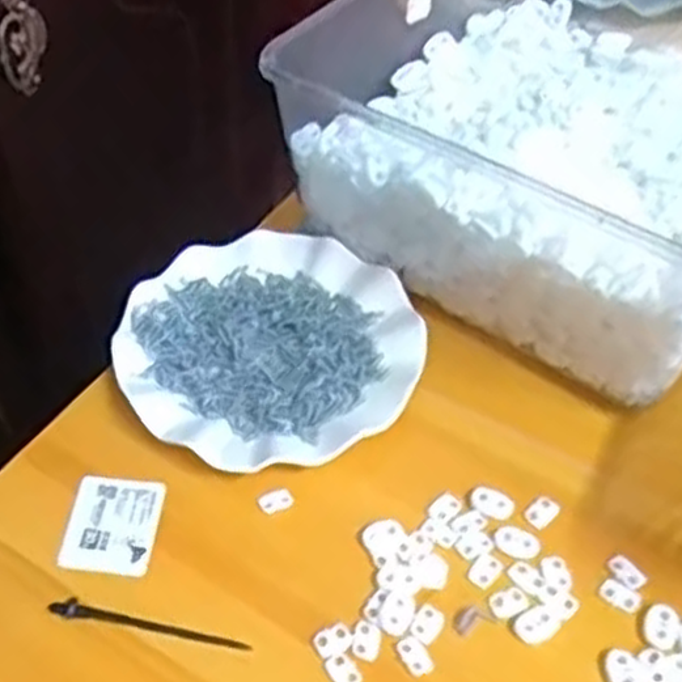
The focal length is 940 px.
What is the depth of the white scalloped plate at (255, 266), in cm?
58.3
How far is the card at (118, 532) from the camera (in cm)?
52.7
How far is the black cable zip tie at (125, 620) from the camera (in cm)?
48.3
